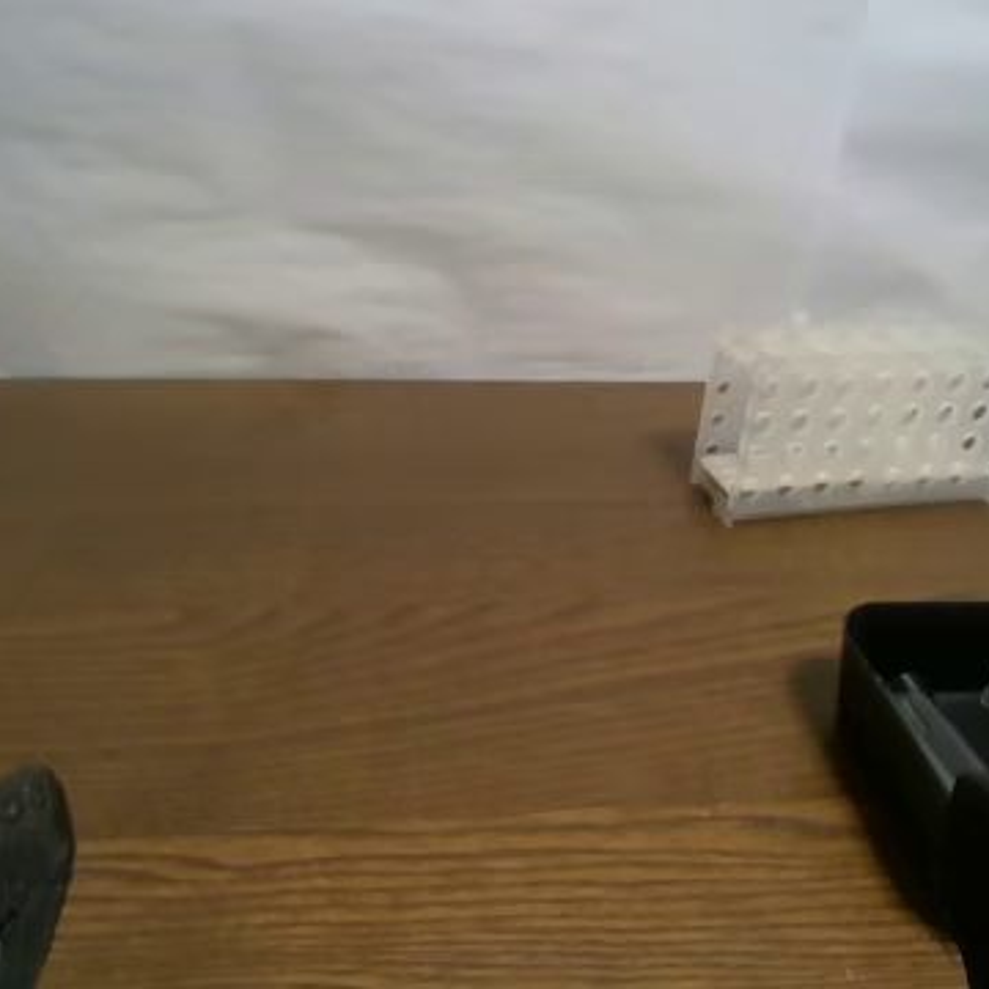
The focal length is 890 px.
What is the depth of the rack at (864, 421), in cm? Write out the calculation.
Physical span ≈ 10.1 cm
Opposite edges: (856, 323), (872, 507)
Span in the image = √((872 - 856)² + (507 - 323)²) = 185 px
Distance from the camera = focal length × physical span / span in the image = 890 × 10.1 / 185 = 48.6 cm
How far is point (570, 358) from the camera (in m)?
0.635
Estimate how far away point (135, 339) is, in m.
0.598
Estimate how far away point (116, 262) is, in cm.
57.1
